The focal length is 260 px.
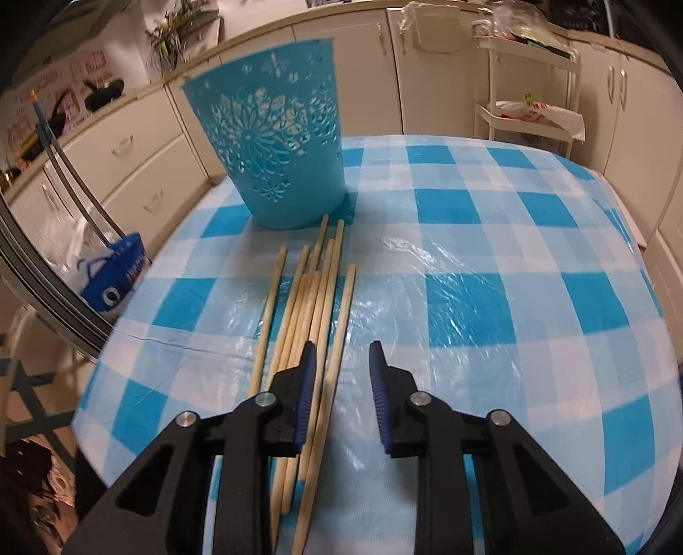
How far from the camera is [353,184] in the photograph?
26.8 centimetres

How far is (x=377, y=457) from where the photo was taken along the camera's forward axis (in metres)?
0.110

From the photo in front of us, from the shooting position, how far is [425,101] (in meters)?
0.811

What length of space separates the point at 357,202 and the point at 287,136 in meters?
0.101

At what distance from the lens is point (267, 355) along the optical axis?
157 mm

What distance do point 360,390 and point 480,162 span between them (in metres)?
0.293

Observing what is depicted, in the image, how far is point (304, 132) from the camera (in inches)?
6.57

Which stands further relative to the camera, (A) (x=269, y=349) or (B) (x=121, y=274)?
(B) (x=121, y=274)

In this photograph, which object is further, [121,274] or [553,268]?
[121,274]

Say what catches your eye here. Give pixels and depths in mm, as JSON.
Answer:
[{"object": "teal cut-out basket", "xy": [273, 149], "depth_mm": 169}, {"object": "chopsticks", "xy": [318, 299], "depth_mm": 177}]

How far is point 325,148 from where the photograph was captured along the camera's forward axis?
19.1cm

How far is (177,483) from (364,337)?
128 mm

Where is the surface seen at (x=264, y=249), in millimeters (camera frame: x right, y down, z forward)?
(-70, -32, 224)

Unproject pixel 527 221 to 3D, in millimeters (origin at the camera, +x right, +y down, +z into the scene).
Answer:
(169, -59, 192)

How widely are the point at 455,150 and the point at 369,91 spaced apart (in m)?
0.821

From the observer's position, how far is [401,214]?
0.730 ft

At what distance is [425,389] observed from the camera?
0.128 m

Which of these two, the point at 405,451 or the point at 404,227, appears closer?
the point at 405,451
